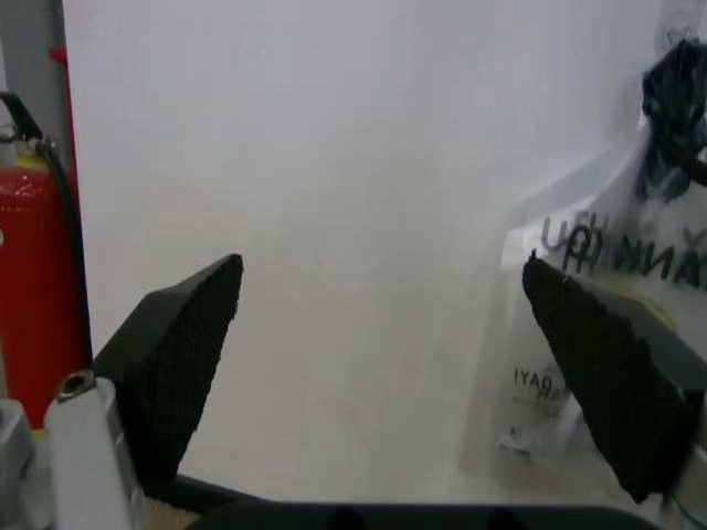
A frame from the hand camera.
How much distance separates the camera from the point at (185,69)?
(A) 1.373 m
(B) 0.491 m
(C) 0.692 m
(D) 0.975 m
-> (B)
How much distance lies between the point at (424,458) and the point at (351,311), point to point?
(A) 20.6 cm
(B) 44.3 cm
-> (A)
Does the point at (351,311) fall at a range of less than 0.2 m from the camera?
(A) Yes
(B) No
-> (B)
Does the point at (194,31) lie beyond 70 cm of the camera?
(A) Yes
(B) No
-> (B)
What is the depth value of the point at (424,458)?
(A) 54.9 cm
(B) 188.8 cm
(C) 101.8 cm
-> (A)
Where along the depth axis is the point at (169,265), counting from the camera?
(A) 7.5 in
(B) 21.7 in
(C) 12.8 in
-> (B)
